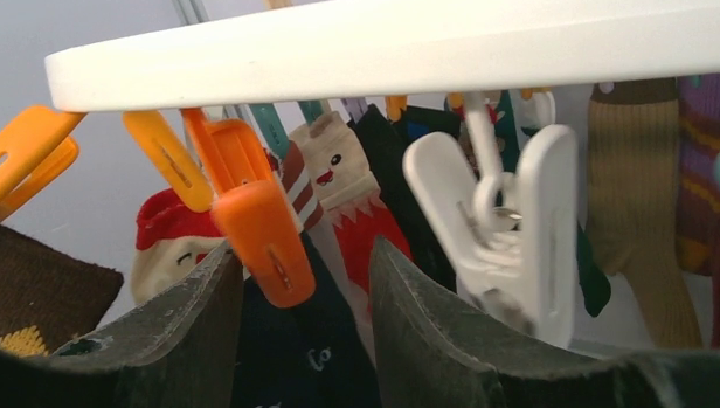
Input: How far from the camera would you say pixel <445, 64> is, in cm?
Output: 9 centimetres
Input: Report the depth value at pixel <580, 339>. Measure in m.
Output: 0.64 metres
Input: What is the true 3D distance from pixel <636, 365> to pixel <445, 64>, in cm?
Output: 6 centimetres
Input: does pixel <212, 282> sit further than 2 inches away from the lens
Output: yep
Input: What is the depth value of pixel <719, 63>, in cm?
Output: 7 centimetres
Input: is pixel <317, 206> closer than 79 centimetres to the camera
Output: yep
